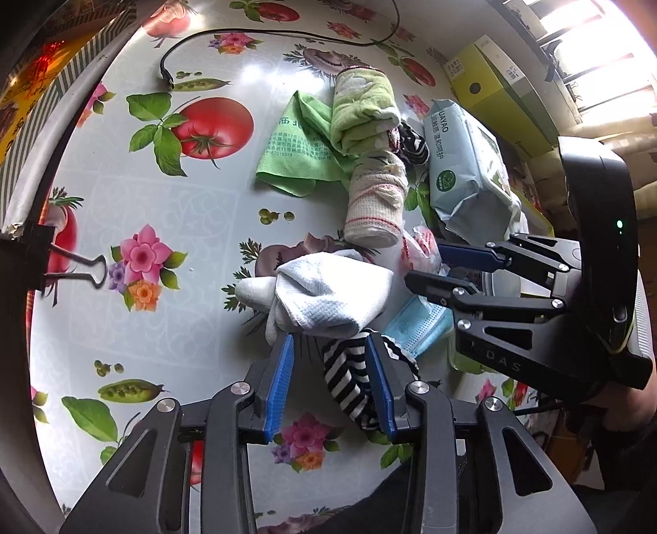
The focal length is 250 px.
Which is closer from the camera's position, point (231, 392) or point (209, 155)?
point (231, 392)

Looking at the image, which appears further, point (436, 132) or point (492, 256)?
point (436, 132)

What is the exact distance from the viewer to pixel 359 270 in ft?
0.501

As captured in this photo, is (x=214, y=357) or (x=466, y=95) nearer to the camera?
(x=214, y=357)

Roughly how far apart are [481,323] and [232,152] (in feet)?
0.660

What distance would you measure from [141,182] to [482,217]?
30.2 cm

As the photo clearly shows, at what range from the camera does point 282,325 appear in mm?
133

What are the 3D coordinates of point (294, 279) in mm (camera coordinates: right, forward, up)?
(-19, 148, -2)

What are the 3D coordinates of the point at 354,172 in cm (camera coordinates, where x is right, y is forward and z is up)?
(2.2, 18.9, 8.2)

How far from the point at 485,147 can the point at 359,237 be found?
0.185 m

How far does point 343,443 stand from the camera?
17.9cm

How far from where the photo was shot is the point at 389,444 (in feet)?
0.643

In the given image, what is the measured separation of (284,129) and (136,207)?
128 millimetres

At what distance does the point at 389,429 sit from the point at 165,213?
0.178m

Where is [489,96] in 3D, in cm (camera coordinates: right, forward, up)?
(26.9, 27.2, 29.6)

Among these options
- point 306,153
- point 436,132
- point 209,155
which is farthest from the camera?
point 436,132

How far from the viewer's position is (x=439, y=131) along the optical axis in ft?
0.746

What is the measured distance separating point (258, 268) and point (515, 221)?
0.999ft

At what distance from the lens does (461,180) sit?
8.03 inches

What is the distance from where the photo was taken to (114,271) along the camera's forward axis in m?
0.127

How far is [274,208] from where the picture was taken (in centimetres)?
17.8

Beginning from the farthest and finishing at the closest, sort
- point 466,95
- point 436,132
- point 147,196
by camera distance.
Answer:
point 466,95, point 436,132, point 147,196

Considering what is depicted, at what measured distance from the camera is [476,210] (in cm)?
21.1
